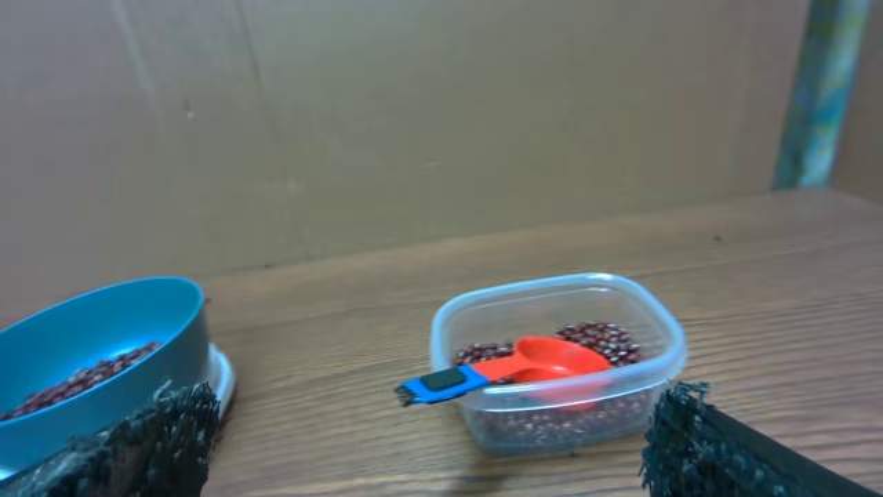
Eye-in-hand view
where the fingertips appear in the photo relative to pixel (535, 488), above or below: above
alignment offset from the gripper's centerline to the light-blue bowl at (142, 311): 26.7 centimetres to the left, 14.7 centimetres down
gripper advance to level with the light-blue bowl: 26.5 centimetres
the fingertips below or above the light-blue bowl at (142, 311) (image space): below
